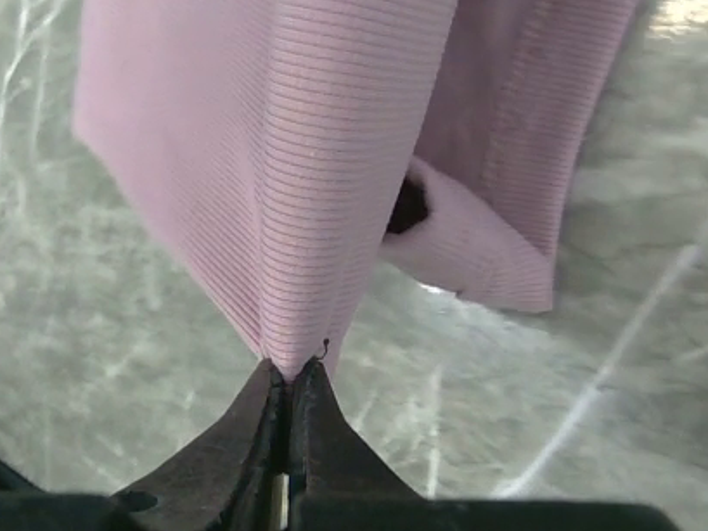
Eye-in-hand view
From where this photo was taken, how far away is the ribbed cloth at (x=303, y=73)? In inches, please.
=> About 5.1 inches.
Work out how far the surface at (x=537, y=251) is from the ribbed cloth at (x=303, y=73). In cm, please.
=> About 7.7 centimetres.
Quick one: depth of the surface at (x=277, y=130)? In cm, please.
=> About 13.3 centimetres.
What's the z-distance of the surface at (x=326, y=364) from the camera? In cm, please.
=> About 14.8 centimetres.
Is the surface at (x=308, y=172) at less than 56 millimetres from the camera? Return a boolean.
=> False
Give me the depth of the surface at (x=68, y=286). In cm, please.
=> About 31.3 centimetres.
